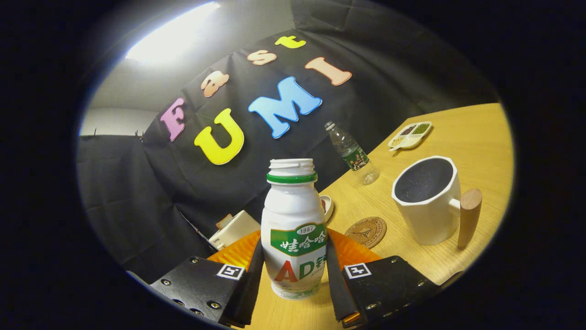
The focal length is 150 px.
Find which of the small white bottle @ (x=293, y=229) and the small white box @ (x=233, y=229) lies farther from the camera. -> small white box
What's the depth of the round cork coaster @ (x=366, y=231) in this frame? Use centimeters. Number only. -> 23.2
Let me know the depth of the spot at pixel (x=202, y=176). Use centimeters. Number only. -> 81.2
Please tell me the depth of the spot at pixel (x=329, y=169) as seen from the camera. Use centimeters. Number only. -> 78.1
